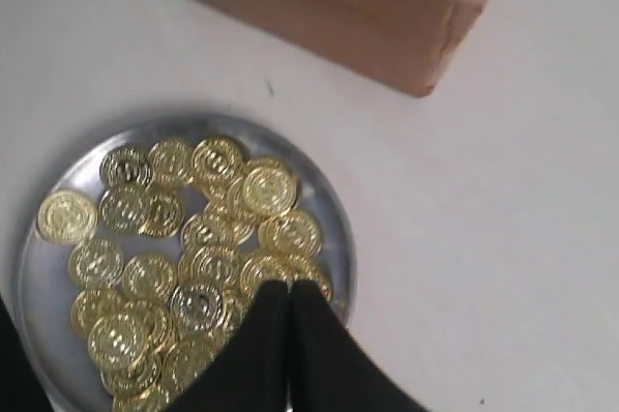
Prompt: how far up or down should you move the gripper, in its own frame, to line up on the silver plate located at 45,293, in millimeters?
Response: 99 mm down

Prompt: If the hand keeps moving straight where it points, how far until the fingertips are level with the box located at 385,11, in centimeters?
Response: approximately 20 cm

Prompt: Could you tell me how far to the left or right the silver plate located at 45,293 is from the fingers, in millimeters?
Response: 143 mm to the left

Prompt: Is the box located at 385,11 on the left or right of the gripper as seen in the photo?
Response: right

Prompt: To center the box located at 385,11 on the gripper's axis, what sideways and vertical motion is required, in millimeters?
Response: 56 mm to the right; 59 mm up

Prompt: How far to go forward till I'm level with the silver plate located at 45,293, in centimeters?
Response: approximately 16 cm

